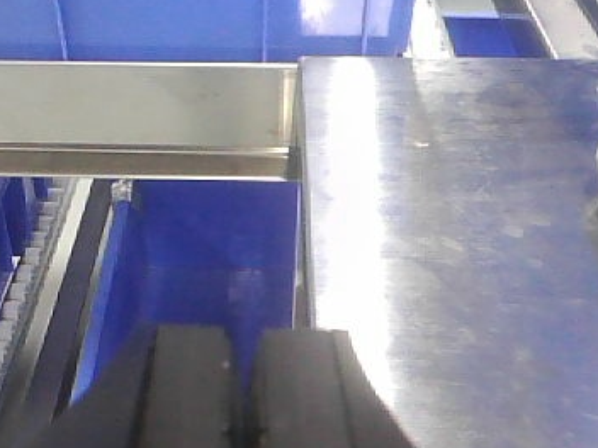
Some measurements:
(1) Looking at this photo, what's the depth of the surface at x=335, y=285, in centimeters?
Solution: 34 cm
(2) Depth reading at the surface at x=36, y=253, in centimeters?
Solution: 117 cm
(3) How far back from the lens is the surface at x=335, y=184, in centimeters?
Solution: 41 cm
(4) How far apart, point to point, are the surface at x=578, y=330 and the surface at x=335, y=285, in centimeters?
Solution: 9 cm
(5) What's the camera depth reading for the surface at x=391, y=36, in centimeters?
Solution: 56 cm
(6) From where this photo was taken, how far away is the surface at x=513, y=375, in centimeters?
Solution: 30 cm
